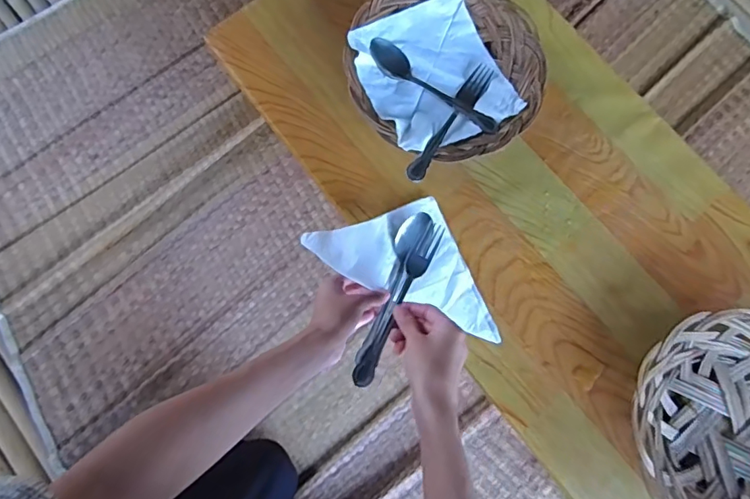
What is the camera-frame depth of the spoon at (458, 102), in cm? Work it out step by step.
Opposite edges: (371, 40), (496, 131)
Actual span across the view ≈ 18.4 cm
Apparent span = √((496 - 371)² + (131 - 40)²) = 155 px
Focal length ≈ 500 px
Depth = focal length · actual span / apparent span = 500 · 18.4 / 155 = 59.4 cm
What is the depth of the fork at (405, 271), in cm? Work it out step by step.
Opposite edges: (430, 217), (353, 384)
Actual span across the view ≈ 19.5 cm
Apparent span = √((430 - 353)² + (384 - 217)²) = 184 px
Depth = focal length · actual span / apparent span = 500 · 19.5 / 184 = 53.0 cm
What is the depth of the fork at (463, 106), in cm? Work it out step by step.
Opposite edges: (488, 68), (413, 182)
Actual span across the view ≈ 16.0 cm
Apparent span = √((488 - 413)² + (182 - 68)²) = 136 px
Depth = focal length · actual span / apparent span = 500 · 16.0 / 136 = 58.8 cm
